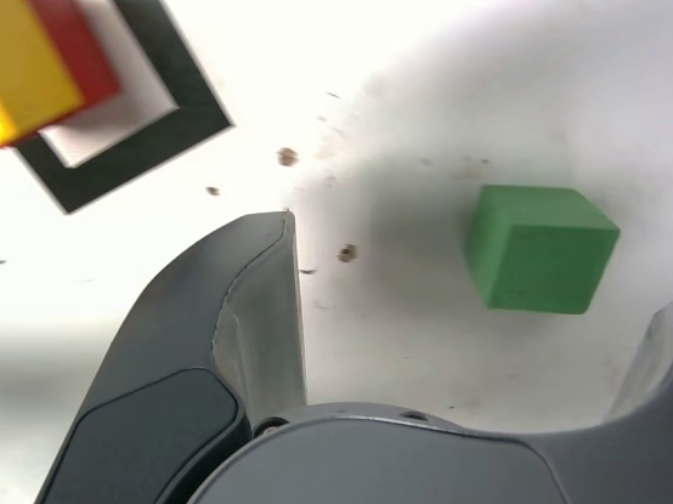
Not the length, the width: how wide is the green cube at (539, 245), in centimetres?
I'd put it at 5.9 cm.
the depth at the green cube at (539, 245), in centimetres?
About 17.8 cm.
